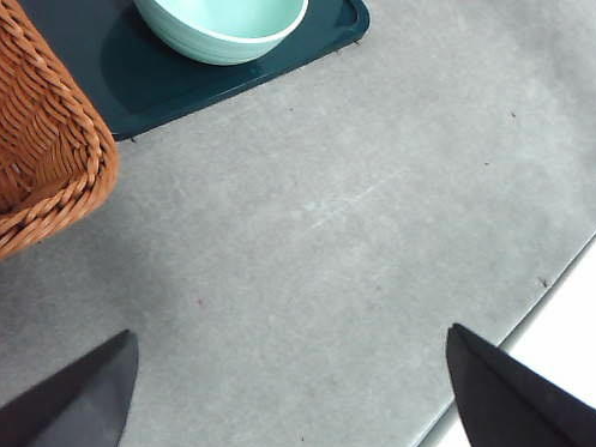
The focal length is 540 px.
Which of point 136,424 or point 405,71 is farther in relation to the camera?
point 405,71

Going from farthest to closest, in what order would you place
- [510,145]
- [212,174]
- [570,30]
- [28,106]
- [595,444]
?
[570,30], [510,145], [212,174], [28,106], [595,444]

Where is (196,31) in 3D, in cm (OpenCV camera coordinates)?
(-6.2, -11.6, 32.8)

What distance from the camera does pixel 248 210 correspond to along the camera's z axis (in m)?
0.356

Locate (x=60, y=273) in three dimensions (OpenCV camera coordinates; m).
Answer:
(-0.128, 0.027, 0.295)

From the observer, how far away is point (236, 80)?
1.269 feet

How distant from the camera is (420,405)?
354 mm

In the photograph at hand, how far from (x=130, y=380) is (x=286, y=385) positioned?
21.7 cm

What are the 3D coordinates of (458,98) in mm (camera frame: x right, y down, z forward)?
(143, -111, 483)

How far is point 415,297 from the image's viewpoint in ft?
1.261

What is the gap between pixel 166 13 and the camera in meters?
0.324

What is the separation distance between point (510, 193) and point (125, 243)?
31.9cm

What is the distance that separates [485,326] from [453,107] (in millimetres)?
193

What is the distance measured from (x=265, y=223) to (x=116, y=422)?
0.823ft

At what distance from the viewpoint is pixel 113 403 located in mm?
108

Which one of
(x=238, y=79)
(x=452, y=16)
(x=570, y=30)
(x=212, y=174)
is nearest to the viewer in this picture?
(x=212, y=174)

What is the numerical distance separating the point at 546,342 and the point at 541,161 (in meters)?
0.171

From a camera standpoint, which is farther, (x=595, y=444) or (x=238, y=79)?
(x=238, y=79)

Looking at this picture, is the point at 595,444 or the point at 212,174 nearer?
the point at 595,444

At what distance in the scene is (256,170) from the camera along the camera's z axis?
0.370 m

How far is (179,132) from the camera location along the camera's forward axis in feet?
1.170

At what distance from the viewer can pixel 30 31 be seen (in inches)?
10.58

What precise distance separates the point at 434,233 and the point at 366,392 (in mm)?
135
